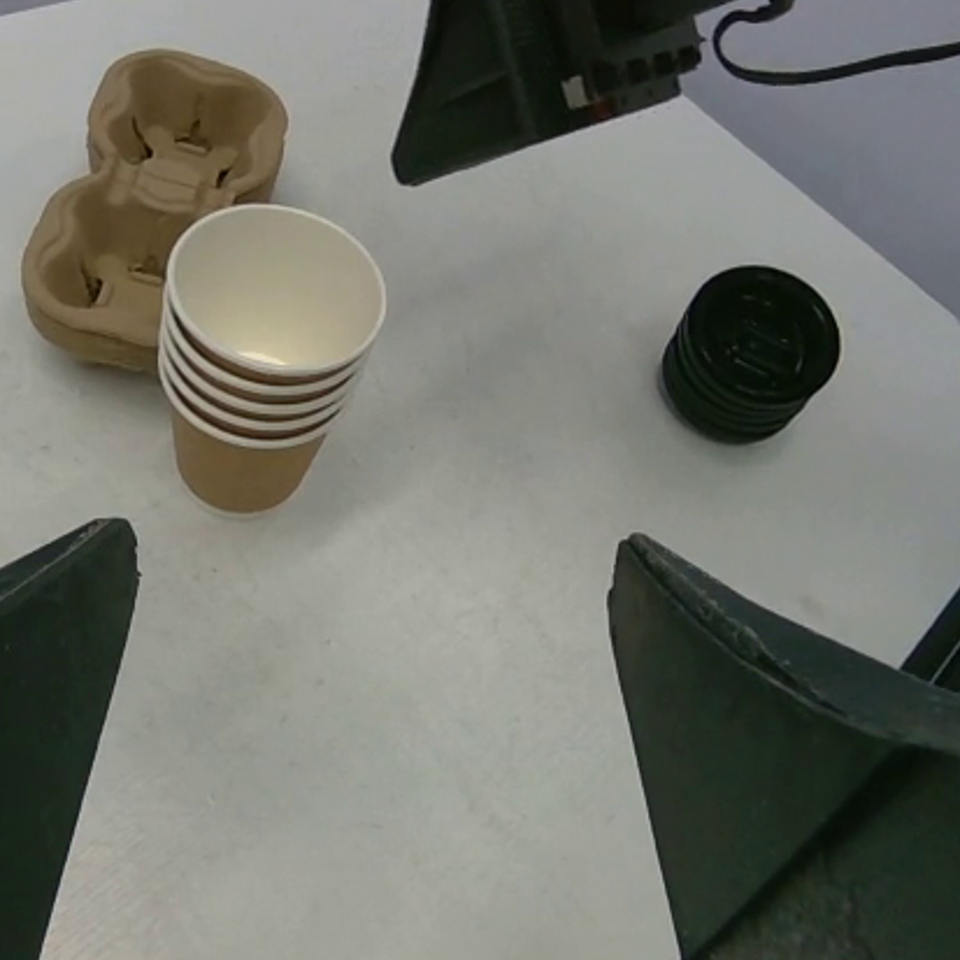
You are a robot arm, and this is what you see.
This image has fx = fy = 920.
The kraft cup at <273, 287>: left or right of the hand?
left

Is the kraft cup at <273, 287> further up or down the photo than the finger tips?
Up.

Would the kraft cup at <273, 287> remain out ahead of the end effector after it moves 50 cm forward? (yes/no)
No.

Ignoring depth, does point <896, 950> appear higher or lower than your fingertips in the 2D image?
Lower.

